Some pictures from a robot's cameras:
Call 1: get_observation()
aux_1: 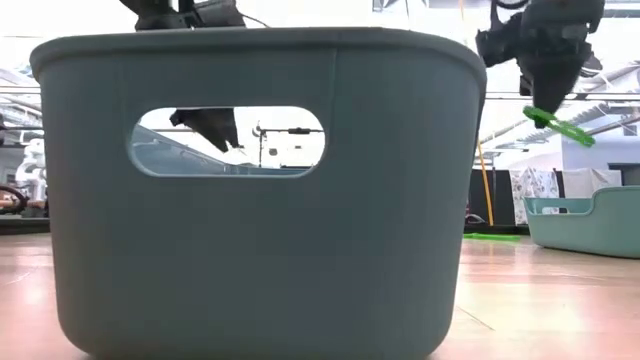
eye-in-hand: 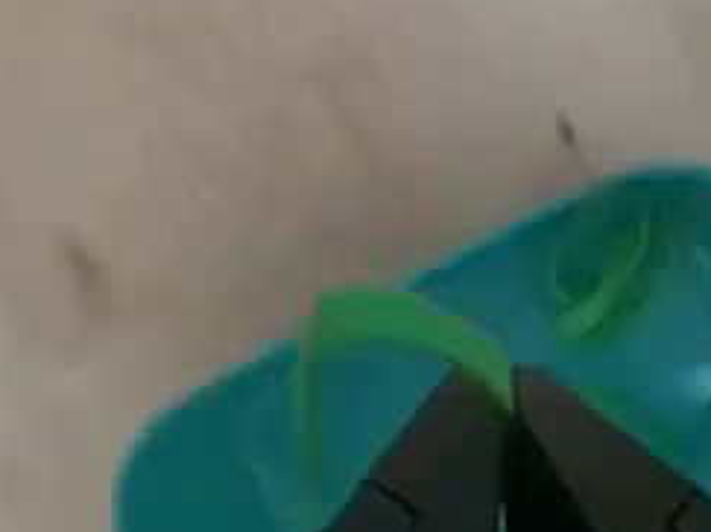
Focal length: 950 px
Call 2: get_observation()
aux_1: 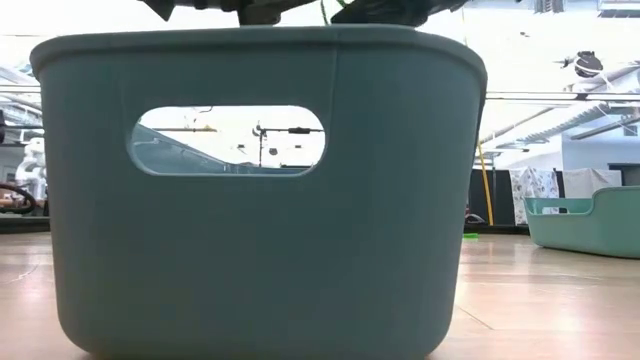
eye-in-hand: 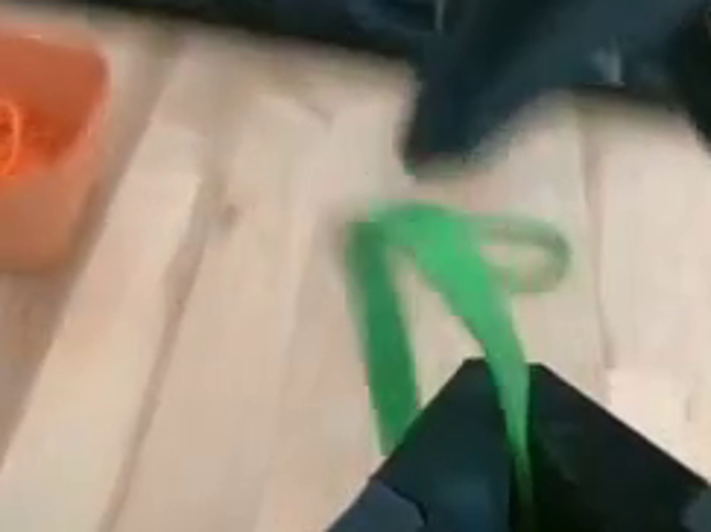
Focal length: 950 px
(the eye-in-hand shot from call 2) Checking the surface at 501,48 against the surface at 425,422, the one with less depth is the surface at 425,422.
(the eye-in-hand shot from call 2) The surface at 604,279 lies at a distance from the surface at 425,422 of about 39.2 cm.
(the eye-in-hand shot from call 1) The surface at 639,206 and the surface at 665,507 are 16.2 cm apart.
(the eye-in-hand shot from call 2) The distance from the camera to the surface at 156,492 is 35.2 cm.
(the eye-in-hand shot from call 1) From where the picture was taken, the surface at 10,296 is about 26.1 cm away.
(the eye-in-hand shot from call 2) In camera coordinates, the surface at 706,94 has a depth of 18.8 cm.
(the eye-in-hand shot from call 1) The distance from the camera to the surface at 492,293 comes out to 23.9 cm.
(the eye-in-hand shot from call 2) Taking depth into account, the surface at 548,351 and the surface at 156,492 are 18.0 cm apart.
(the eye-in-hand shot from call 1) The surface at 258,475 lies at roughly 25.6 cm from the camera.
